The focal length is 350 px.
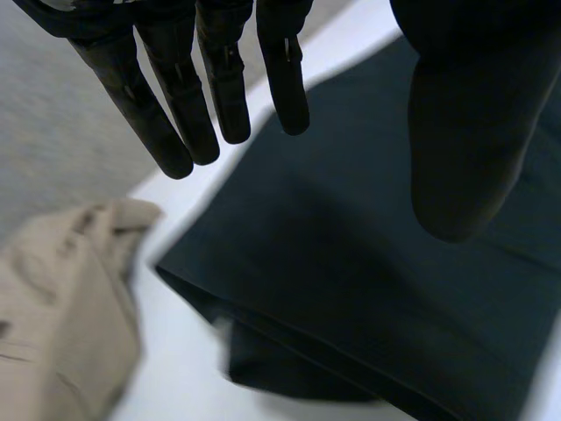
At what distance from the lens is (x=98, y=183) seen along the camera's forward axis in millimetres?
662

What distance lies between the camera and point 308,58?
2.361 feet

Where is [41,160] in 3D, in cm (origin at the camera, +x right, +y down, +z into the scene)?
(-42.2, -9.2, 60.0)

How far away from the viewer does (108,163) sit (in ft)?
2.166

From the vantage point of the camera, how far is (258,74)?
76.1 centimetres

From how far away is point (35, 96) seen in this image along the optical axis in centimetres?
56.6

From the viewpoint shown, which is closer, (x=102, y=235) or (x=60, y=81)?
(x=102, y=235)

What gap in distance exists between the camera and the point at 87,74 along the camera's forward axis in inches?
23.43

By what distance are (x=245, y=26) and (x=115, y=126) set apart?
334 millimetres

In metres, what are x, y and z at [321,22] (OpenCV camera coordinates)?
(0.093, -0.445, 0.795)

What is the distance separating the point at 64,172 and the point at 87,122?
0.101m

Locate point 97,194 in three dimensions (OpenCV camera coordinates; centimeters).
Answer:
(-35.8, -3.7, 66.7)

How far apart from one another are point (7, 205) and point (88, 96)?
0.238 meters

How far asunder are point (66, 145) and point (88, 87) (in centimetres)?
11.0

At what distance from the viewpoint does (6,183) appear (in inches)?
22.95

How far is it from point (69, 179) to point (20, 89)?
0.163 metres

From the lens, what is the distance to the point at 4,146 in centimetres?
56.6

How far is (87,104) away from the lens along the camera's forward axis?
610 millimetres

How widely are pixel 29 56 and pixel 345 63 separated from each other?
0.518 m
